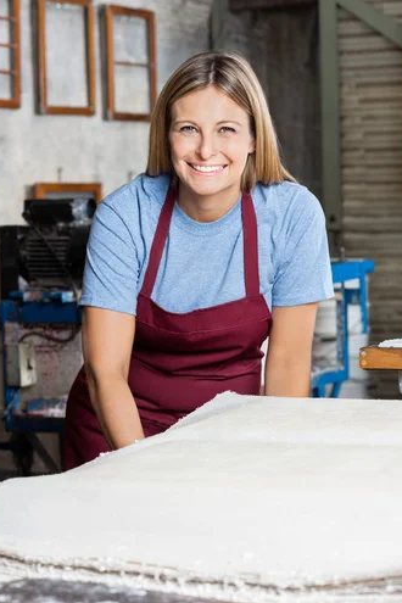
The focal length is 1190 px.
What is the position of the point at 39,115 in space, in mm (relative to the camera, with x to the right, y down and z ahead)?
(-1097, -1267, 8073)

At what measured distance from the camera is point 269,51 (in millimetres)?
9515

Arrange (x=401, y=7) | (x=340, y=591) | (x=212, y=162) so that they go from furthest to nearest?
(x=401, y=7) > (x=212, y=162) > (x=340, y=591)

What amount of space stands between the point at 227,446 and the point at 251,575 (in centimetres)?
31

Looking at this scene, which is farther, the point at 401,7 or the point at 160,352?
the point at 401,7

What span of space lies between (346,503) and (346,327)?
4968 millimetres

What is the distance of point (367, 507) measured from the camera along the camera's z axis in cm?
108

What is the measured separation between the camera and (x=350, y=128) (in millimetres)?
9089

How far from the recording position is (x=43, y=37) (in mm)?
7955

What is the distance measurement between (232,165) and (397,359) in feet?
2.30

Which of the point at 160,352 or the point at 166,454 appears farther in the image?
the point at 160,352

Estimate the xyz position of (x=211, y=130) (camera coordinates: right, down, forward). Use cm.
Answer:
(2, -32, 221)

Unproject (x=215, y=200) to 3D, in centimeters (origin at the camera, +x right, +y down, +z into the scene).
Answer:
(3, -20, 238)

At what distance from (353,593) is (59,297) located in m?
3.81

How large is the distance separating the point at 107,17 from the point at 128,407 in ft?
21.5

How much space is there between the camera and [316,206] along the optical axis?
8.13 ft

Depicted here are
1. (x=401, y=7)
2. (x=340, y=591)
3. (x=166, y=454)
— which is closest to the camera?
(x=340, y=591)

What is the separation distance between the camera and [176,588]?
40.5 inches

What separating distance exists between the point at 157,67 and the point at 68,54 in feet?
2.90

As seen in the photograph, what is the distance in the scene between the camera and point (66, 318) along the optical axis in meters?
4.75

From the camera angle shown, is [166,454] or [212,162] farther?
[212,162]

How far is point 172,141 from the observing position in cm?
224

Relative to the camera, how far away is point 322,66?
9089 millimetres
